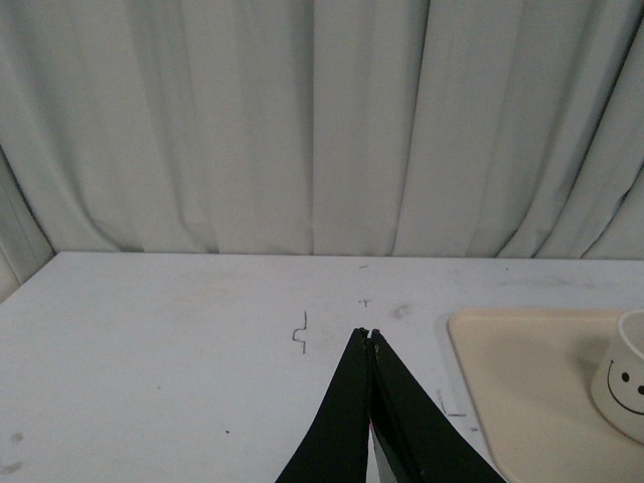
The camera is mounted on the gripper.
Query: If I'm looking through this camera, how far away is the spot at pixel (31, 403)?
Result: 390 millimeters
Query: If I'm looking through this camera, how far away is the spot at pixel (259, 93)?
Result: 459 millimeters
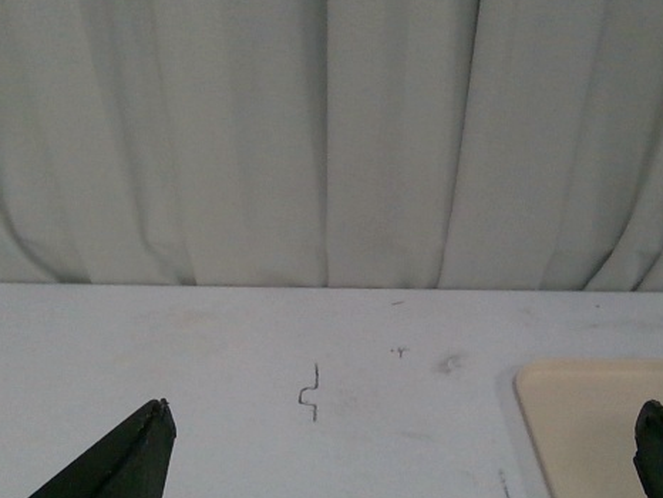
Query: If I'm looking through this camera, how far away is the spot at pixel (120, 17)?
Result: 472 millimeters
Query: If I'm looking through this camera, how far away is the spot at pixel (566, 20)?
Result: 457 millimeters
